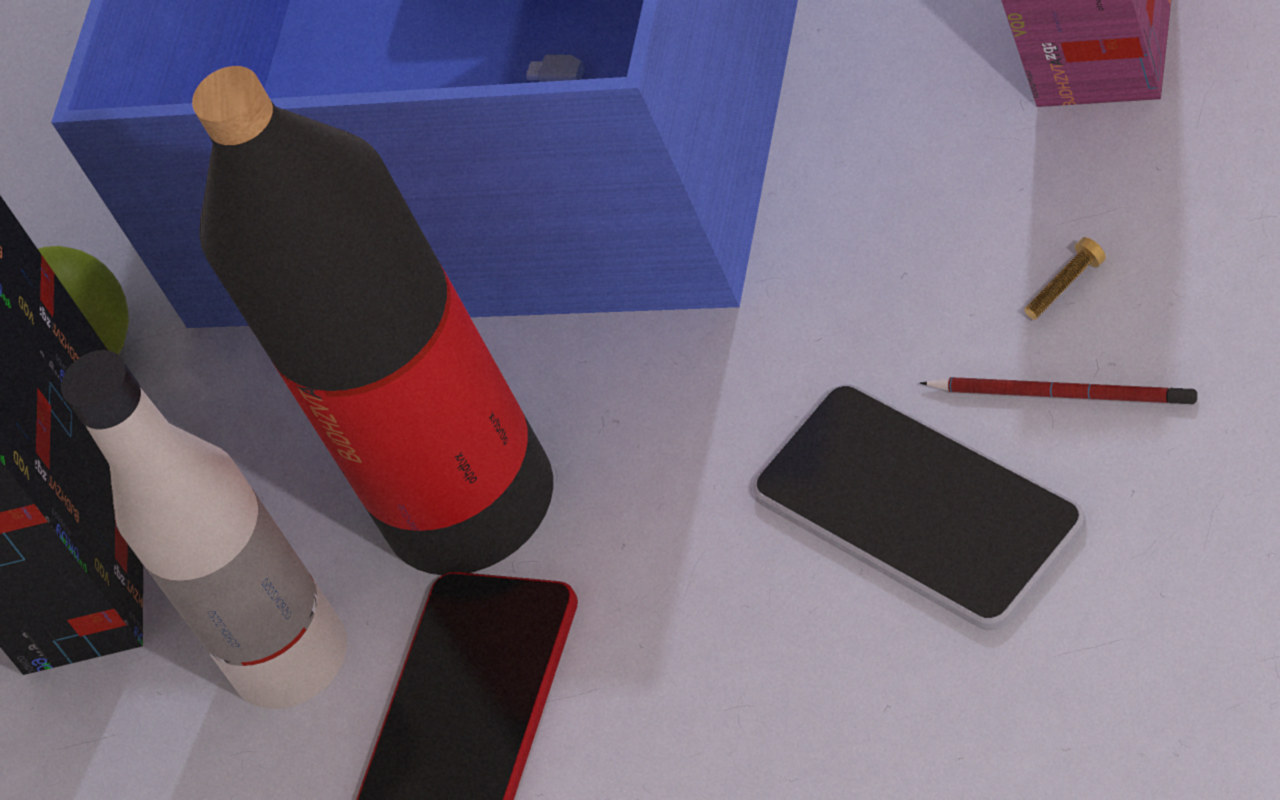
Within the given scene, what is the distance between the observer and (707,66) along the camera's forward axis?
5.866 ft

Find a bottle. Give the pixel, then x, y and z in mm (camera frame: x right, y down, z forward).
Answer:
[367, 331], at (-119, -30, 1634)

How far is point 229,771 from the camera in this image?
5.754ft

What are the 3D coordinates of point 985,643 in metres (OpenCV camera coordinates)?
(0.155, 0.109, 1.671)

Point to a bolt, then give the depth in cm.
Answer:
(1067, 275), 176.3 cm

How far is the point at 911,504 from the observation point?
1716 mm

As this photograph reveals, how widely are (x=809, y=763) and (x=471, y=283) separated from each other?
0.328 meters

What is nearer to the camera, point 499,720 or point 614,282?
point 499,720

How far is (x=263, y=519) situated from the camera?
66.67 inches

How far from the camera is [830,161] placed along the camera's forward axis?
1.861 metres

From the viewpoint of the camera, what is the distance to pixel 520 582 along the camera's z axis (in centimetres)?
175.7

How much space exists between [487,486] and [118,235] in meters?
0.340

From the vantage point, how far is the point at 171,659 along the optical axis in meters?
1.803

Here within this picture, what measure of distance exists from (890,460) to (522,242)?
0.710ft

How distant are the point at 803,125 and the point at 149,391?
0.360 metres

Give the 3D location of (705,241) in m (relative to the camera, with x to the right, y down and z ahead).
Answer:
(0.031, -0.076, 1.784)

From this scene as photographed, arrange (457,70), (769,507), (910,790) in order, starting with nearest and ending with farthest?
(910,790) < (769,507) < (457,70)

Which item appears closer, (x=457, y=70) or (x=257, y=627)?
(x=257, y=627)

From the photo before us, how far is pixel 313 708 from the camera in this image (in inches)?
69.31
